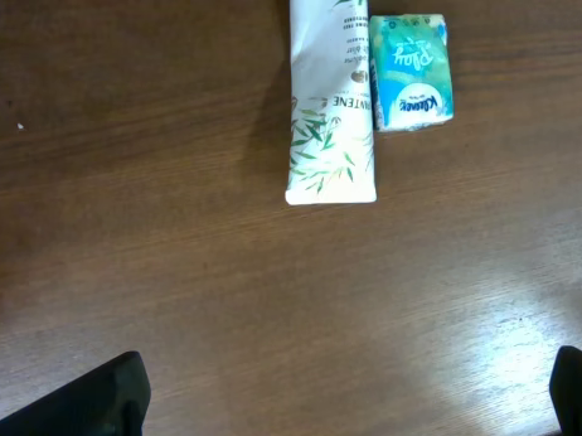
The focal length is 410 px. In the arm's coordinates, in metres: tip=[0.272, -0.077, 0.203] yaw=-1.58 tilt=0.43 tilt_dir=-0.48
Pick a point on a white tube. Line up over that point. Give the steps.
White tube: pixel (330, 121)
Where the gripper would land: (293, 250)
Error right in the picture ≈ 0.021 m
Error up in the picture ≈ 0.088 m
Picture right, in the arm's axes = (cos(yaw), sin(yaw)) = (cos(-1.58), sin(-1.58)) = (-0.009, -1.000)
Picture up, in the arm's axes = (-sin(yaw), cos(yaw)) = (1.000, -0.009)
Move = error right × picture right + error up × picture up = 0.021 × (-0.009, -1.000) + 0.088 × (1.000, -0.009) = (0.088, -0.022) m
New position = tip + move = (0.272, -0.077) + (0.088, -0.022) = (0.360, -0.099) m
Length of the move = √(0.088² + (-0.022)²) = 0.091 m
Already lined up (within 0.02 m)? 0.091 ≥ 0.02, so no
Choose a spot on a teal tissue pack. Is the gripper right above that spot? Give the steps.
Teal tissue pack: pixel (411, 82)
Where the gripper would land: (293, 250)
Error right in the picture ≈ 0.079 m
Error up in the picture ≈ 0.120 m
Picture right, in the arm's axes = (cos(yaw), sin(yaw)) = (cos(-1.58), sin(-1.58)) = (-0.009, -1.000)
Picture up, in the arm's axes = (-sin(yaw), cos(yaw)) = (1.000, -0.009)
Move = error right × picture right + error up × picture up = 0.079 × (-0.009, -1.000) + 0.120 × (1.000, -0.009) = (0.119, -0.080) m
New position = tip + move = (0.272, -0.077) + (0.119, -0.080) = (0.391, -0.157) m
Length of the move = √(0.119² + (-0.080)²) = 0.143 m
Lined up (within 0.02 m)? 0.143 ≥ 0.02, so no
